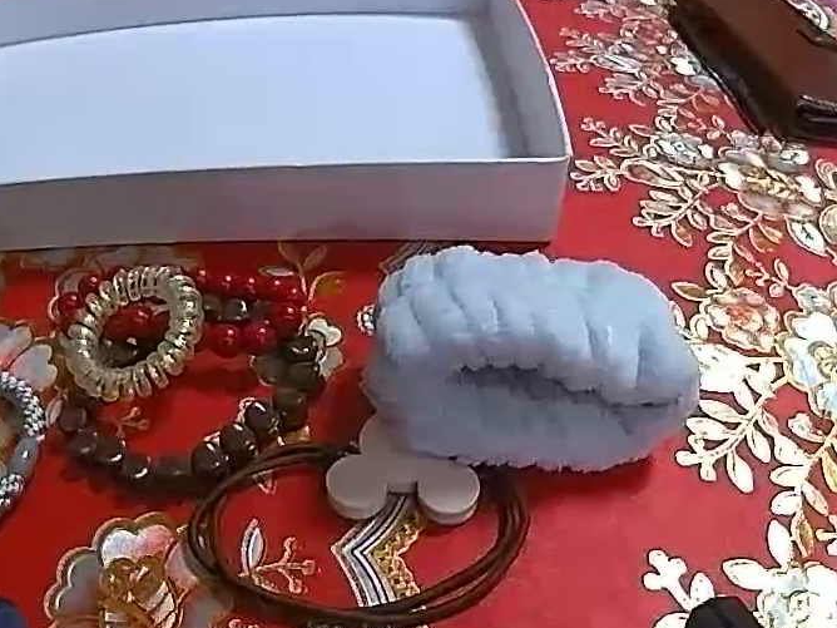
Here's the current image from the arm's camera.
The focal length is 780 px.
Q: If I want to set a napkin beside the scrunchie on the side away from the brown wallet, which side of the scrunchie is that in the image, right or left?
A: Left
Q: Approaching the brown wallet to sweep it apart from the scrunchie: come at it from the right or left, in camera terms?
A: Left
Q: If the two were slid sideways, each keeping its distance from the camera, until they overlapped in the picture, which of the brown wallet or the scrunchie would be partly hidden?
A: The brown wallet
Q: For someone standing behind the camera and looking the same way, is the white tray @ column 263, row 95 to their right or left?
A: Left
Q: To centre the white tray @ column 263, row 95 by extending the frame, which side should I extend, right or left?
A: Left
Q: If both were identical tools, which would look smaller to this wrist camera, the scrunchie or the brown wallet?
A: The brown wallet
